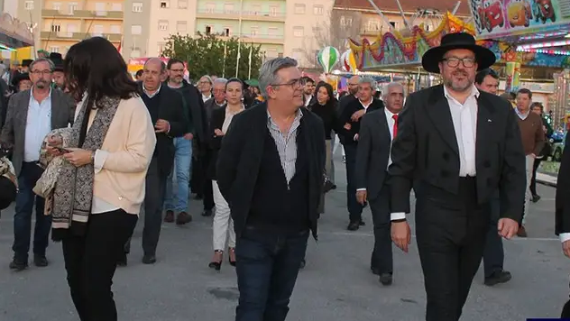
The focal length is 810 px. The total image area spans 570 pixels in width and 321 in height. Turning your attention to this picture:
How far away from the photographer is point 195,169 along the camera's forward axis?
1148cm

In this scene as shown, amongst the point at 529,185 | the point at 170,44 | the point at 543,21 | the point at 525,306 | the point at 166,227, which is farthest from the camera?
the point at 170,44

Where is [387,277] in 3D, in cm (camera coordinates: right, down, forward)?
(87, 99, 689)

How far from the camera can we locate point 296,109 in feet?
13.9

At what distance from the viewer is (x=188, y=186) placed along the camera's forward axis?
32.0 feet

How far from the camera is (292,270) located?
4211mm

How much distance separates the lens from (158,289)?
631 cm

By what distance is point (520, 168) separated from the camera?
4154mm

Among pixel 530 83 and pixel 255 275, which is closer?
pixel 255 275

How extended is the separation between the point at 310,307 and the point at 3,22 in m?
35.5

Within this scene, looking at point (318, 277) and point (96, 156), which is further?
point (318, 277)

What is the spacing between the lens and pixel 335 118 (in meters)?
10.2

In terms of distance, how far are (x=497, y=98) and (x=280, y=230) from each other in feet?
4.35

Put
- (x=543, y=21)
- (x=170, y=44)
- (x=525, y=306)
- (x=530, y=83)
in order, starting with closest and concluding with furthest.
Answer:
(x=525, y=306) → (x=543, y=21) → (x=530, y=83) → (x=170, y=44)

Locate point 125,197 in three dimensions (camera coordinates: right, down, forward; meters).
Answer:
(-0.80, 0.19, 4.08)

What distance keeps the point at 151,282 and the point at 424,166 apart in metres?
3.14

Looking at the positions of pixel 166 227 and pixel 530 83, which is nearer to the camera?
pixel 166 227

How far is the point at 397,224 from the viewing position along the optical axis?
13.6ft

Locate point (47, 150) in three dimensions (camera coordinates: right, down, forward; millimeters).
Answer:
(-1175, -52, 4020)

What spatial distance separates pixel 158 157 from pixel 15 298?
201cm

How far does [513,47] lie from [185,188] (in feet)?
42.1

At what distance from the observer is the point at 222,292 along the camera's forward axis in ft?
20.8

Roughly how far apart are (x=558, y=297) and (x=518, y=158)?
2928mm
